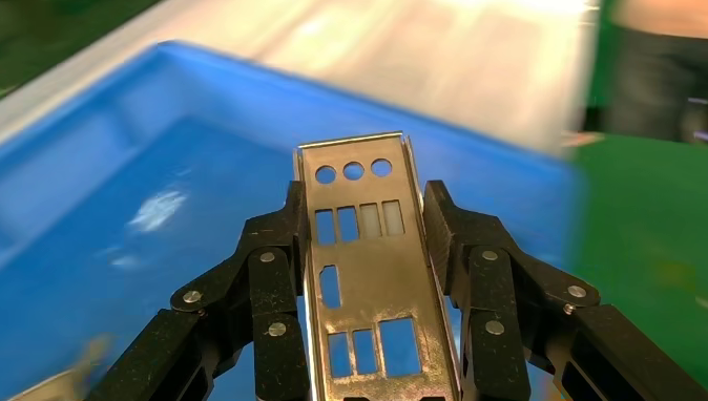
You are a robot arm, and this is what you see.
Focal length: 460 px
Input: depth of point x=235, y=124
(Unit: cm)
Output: 41.2 cm.
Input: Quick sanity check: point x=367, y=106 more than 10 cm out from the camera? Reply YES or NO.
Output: YES.
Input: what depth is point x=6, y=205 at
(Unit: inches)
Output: 12.1 in.
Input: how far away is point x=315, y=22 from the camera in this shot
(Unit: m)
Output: 0.580 m.
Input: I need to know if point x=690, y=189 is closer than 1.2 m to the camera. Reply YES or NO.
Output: YES.
